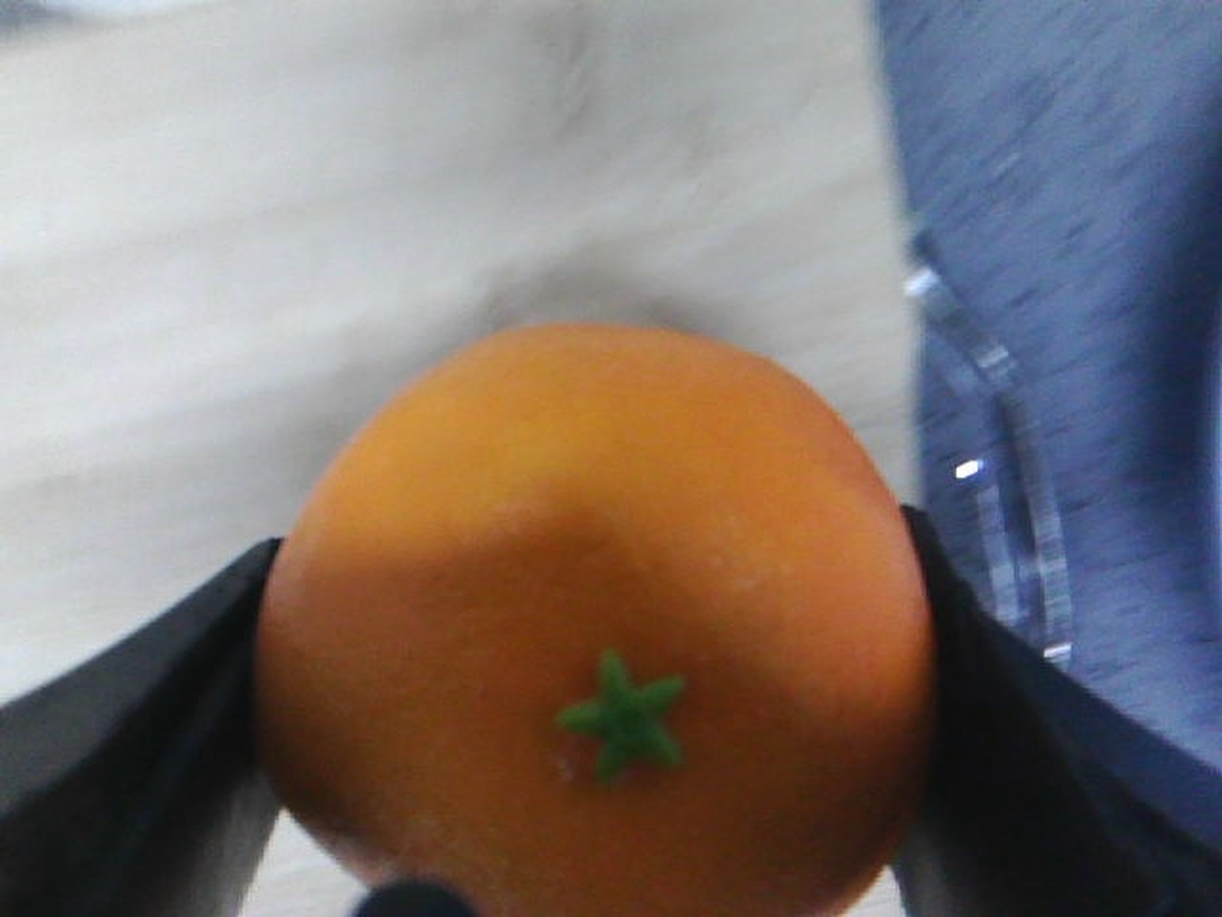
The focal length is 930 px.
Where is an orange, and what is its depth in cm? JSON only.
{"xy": [587, 514], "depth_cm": 8.4}
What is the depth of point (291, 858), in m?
0.17
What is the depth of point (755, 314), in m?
0.17
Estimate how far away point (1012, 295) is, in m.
0.18
